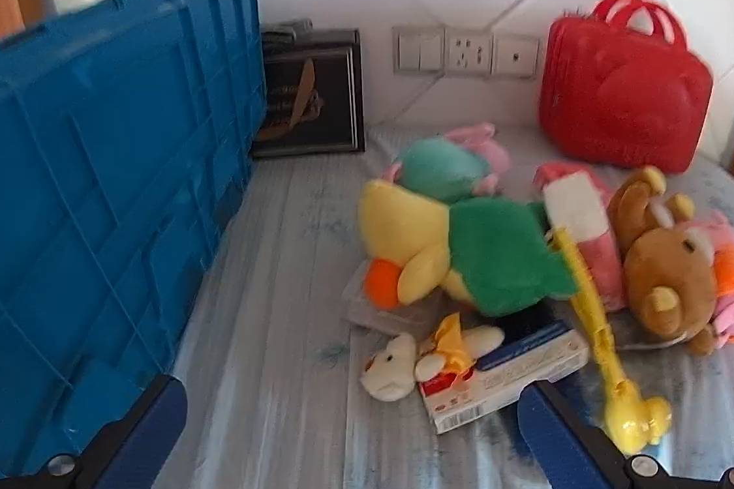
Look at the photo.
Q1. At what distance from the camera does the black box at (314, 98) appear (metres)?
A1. 0.526 m

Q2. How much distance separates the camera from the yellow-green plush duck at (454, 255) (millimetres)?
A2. 309 mm

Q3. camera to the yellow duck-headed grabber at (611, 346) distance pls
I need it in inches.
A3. 9.8 in

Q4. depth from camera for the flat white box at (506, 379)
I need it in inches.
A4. 10.9 in

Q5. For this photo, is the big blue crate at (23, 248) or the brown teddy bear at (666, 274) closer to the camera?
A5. the big blue crate

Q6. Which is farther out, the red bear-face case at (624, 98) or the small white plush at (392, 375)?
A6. the red bear-face case

